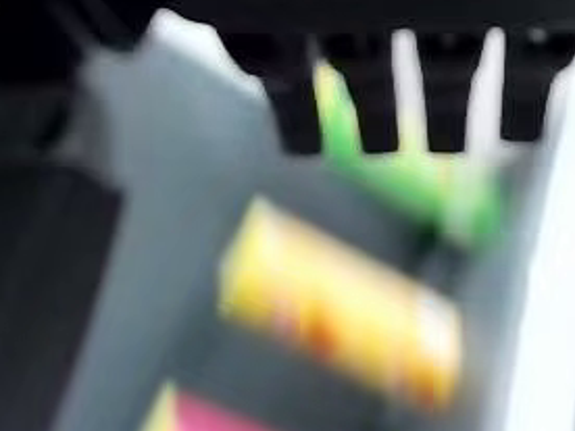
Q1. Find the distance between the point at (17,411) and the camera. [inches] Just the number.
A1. 3.2

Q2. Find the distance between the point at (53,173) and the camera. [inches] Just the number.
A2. 2.8

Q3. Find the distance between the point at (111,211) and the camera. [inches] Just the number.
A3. 3.2

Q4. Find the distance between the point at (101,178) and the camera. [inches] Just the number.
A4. 3.0

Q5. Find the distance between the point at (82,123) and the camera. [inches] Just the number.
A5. 2.9

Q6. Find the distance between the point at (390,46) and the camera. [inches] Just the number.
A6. 3.7

